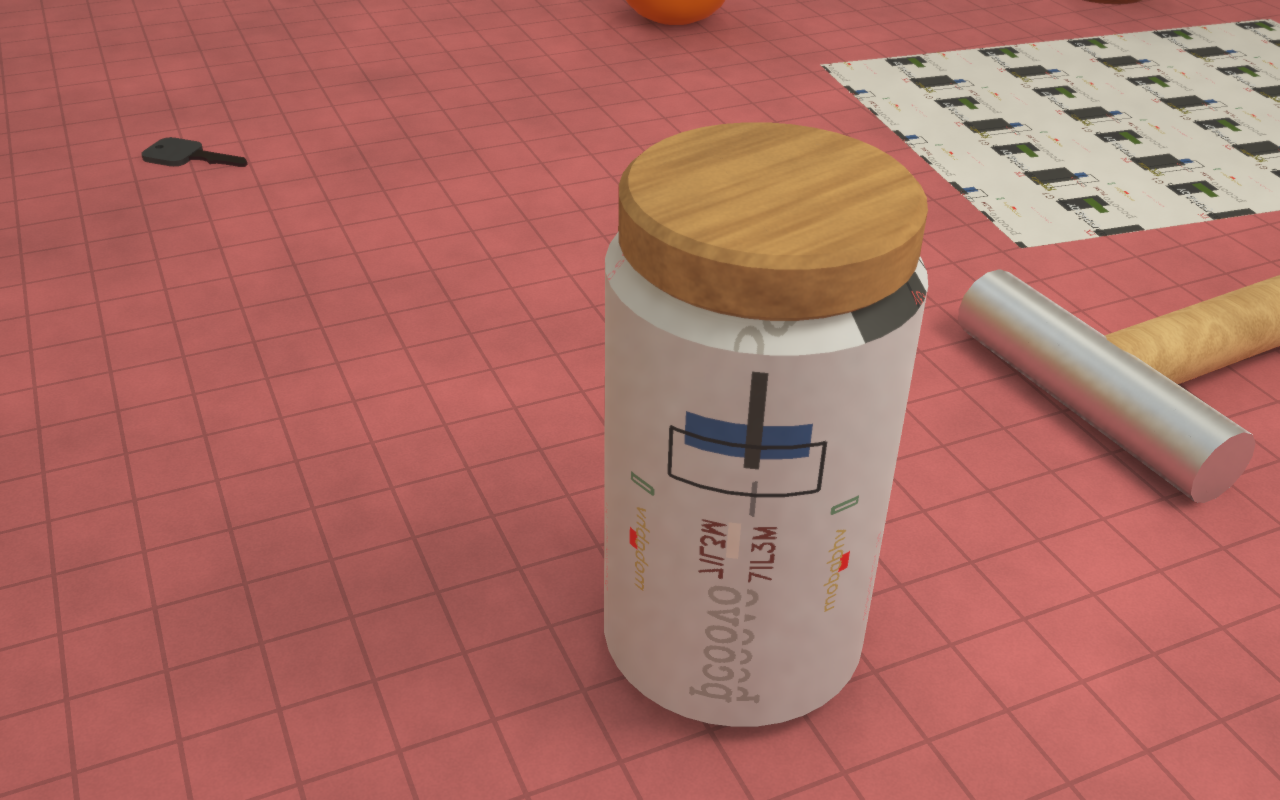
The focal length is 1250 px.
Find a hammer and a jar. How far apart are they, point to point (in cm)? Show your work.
Hammer: pixel (1136, 371), depth ≈ 41.1 cm
Jar: pixel (754, 411), depth ≈ 25.8 cm
Offset in the image plane ≈ 14.0 cm
Depth offset = 41.1 − 25.8 = 15.3 cm
Distance = √(offset in the image plane² + depth offset²) = √(14.0² + 15.3²) = 20.7 cm
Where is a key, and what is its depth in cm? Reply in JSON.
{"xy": [185, 153], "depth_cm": 58.0}
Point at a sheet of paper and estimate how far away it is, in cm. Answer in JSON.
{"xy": [1093, 127], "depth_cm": 62.9}
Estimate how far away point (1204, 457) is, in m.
0.38
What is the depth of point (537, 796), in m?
0.31
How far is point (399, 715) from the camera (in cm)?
32.5
